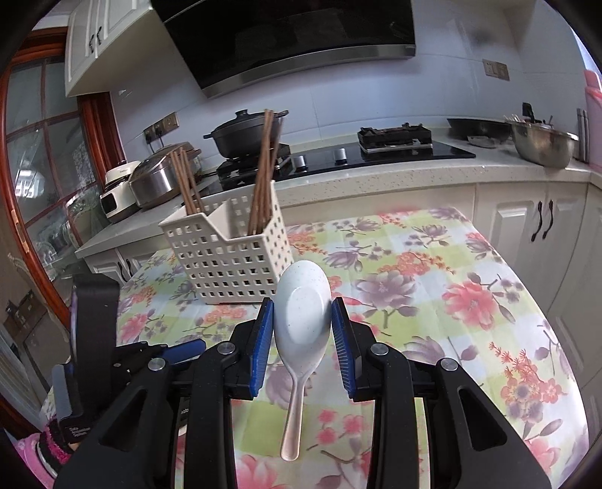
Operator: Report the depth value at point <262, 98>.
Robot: 86 centimetres.
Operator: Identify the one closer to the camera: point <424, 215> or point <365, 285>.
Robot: Point <365, 285>.
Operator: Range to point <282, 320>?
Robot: 11 centimetres.
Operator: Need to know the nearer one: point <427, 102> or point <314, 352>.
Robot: Point <314, 352>.
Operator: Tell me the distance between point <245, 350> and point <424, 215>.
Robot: 45 centimetres.
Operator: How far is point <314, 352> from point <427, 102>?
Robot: 109 centimetres.
